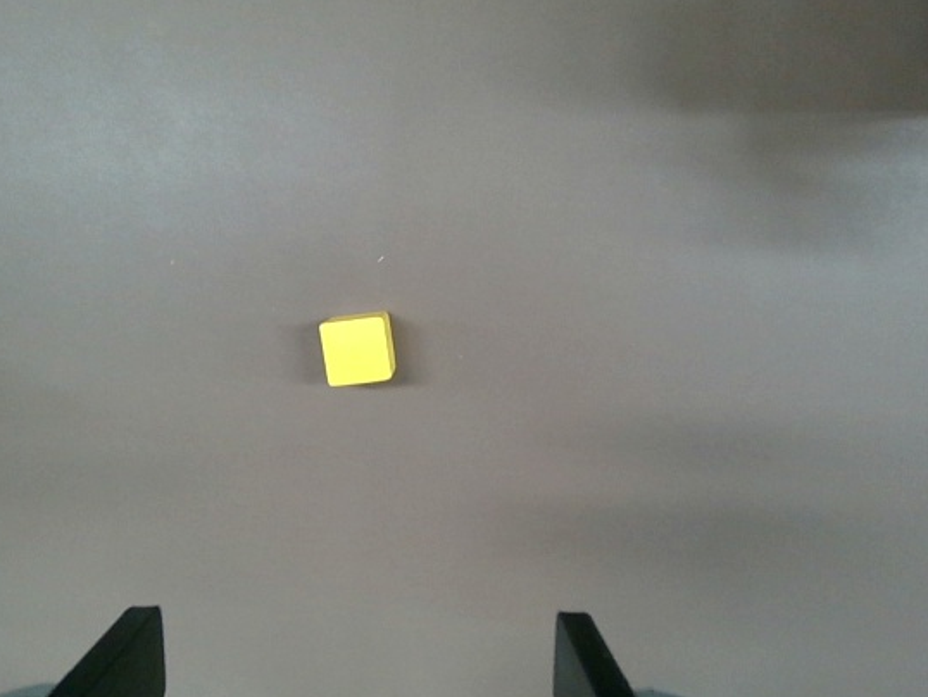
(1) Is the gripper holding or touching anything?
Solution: No, the gripper's fingers are open and not holding or touching any object.
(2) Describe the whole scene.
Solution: A single yellow block with slightly rounded edges sits on a smooth grey surface, left of the centre of the view. Two dark gripper fingers stick up from the bottom edge, spread well apart. The surface is otherwise mostly bare, with a few tiny specks, soft shadows and a paler patch of light at the upper left.
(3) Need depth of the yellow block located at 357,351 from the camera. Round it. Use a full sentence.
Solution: Relative to the camera, the yellow block located at 357,351 sits at a depth of 51 cm.
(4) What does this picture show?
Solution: It shows a small yellow block on a plain grey surface, with two dark gripper fingers at the bottom edge.
